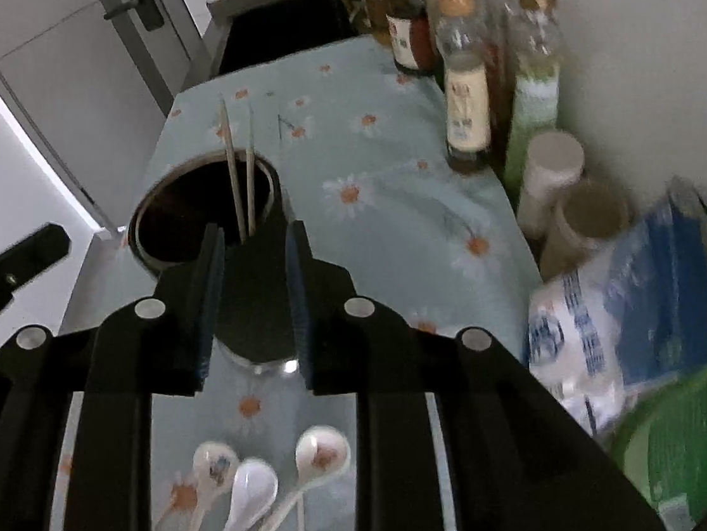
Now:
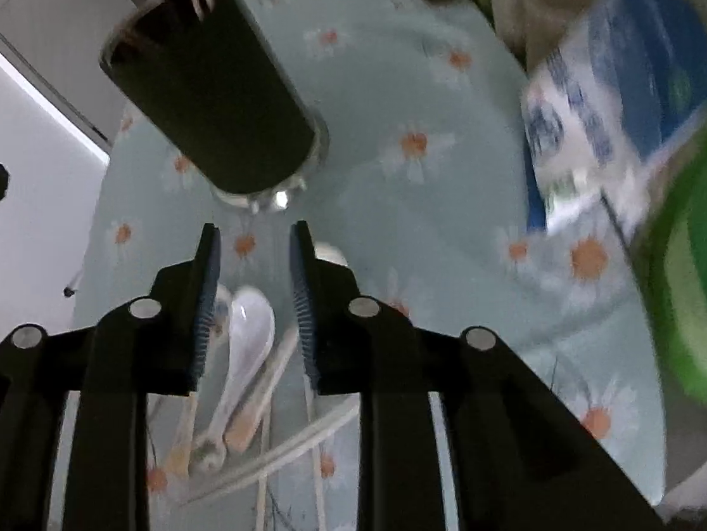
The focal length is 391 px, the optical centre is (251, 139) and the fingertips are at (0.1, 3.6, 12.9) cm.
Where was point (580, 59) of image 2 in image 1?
[595, 287]
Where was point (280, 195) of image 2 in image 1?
[287, 365]
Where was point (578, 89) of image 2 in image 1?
[586, 311]
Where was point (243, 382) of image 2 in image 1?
[242, 528]
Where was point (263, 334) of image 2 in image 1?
[264, 497]
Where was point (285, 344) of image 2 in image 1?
[285, 504]
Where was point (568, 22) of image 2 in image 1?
[593, 248]
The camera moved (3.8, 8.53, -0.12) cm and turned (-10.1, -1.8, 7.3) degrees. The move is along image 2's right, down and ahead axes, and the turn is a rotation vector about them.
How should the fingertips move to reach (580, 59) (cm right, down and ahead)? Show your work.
In image 1: (595, 287)
Lens distortion: too large to triangulate
Depth ~ 16.8 cm
Right of the camera ~ 19.8 cm
Down from the camera ~ -4.8 cm
From the fingertips = (right, down, depth) - fingertips = (19.8, -4.8, 16.8) - (0.1, 3.6, 12.9) = (19.7, -8.4, 3.9) cm
Between the fingers? no
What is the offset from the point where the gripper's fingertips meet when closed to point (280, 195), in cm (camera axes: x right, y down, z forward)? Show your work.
In image 1: (287, 365)
Lens distortion: too large to triangulate
Depth ~ 31.2 cm
Right of the camera = (x - centre x) * depth / focal length = (280 - 251) * 31.2 / 391 = 2.3 cm
Down from the camera = (y - centre y) * depth / focal length = (195 - 139) * 31.2 / 391 = 4.5 cm
From the fingertips = (right, down, depth) - fingertips = (2.3, 4.5, 31.2) - (0.1, 3.6, 12.9) = (2.2, 0.9, 18.3) cm
Between the fingers? no
